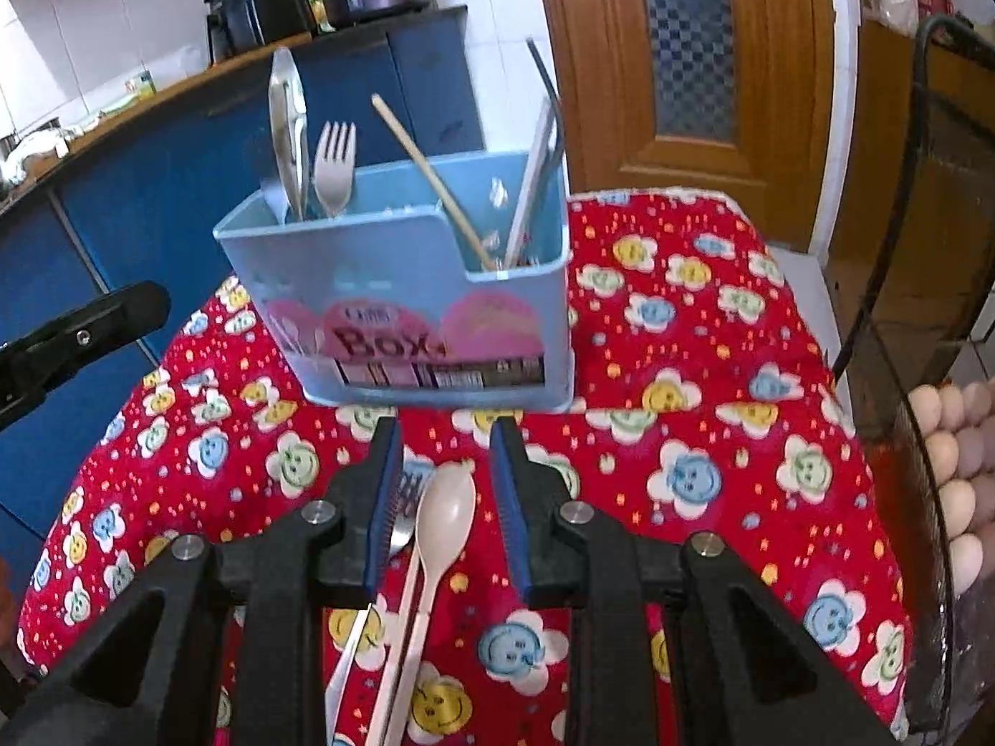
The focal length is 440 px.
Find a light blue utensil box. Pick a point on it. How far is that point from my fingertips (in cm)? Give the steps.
Where the fingertips would meet: at (447, 440), depth ≈ 12.9 cm
Light blue utensil box: at (380, 308), depth ≈ 21.4 cm
Forward = object depth − fingertip depth = 21.4 − 12.9 = 8.5 cm
Right of the fingertips ≈ -3.2 cm
Down from the fingertips ≈ -4.2 cm
Straight-line distance = √(forward² + right² + down²) = √(8.5² + (-3.2)² + (-4.2)²) = 10.0 cm
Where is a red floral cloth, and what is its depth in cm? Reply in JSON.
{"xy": [706, 417], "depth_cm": 20.1}
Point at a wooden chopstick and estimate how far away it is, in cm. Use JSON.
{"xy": [380, 104], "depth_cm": 21.7}
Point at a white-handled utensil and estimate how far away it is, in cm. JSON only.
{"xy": [443, 524], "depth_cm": 20.2}
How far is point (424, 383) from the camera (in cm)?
25.5
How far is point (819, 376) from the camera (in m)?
0.209
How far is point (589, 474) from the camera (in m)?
0.204
